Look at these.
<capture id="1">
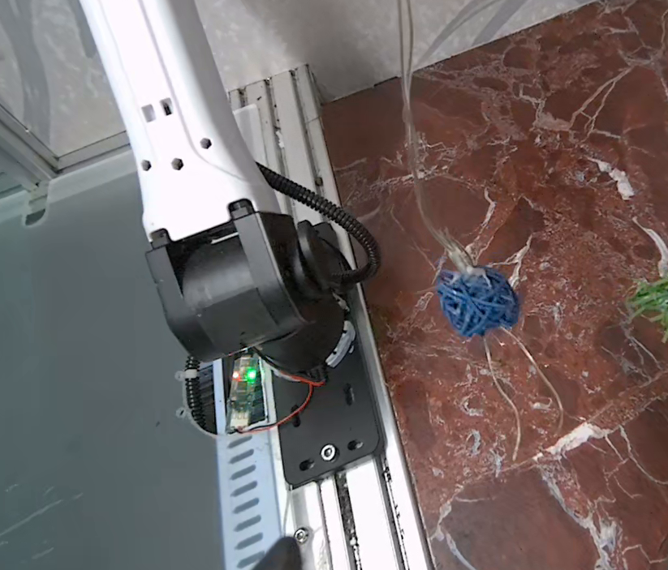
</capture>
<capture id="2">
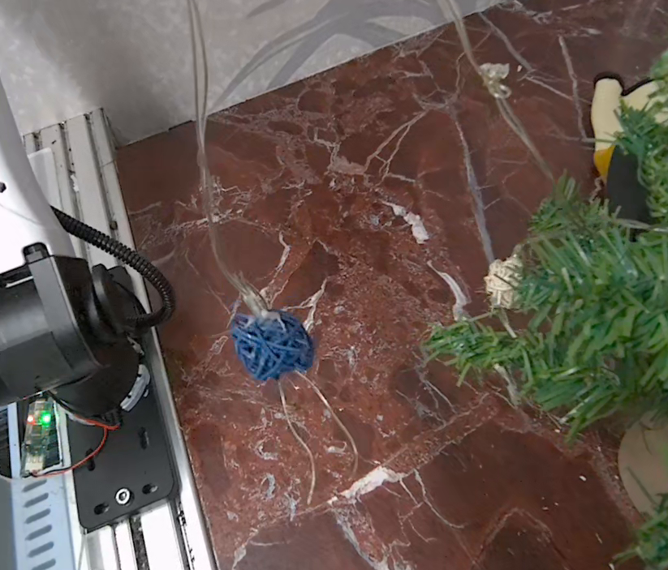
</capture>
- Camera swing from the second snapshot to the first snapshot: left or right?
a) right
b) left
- b) left
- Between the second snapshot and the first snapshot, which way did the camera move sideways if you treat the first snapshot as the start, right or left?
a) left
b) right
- b) right
